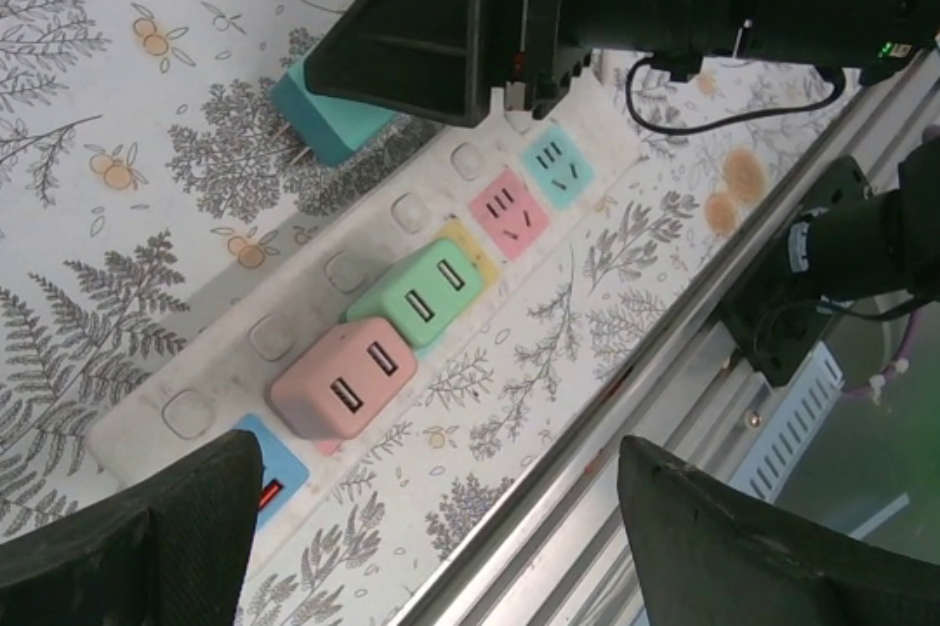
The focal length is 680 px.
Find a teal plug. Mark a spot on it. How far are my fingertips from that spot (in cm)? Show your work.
Where the fingertips would meet: at (436, 447), depth: about 14.9 cm
Teal plug: at (435, 282), depth: about 24.3 cm
Forward = object depth - fingertip depth = 24.3 - 14.9 = 9.4 cm
Right of the fingertips: about 0.0 cm
Down from the fingertips: about -4.7 cm
Distance = sqrt(forward^2 + right^2 + down^2) = sqrt(9.4^2 + 0.0^2 + (-4.7)^2) = 10.5 cm
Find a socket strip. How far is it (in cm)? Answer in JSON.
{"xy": [216, 385], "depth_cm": 24.8}
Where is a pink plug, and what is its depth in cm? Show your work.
Pixel: (358, 367)
Edge pixels: (292, 430), (396, 332)
Size in pixels = sqrt((396 - 292)^2 + (430 - 332)^2) = 143 px
Real size: about 5.0 cm
Depth = focal length * real size / size in pixels = 680 * 5.0 / 143 = 23.8 cm
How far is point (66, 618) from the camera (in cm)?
7.3
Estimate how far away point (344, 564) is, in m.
0.29
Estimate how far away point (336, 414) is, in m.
0.22
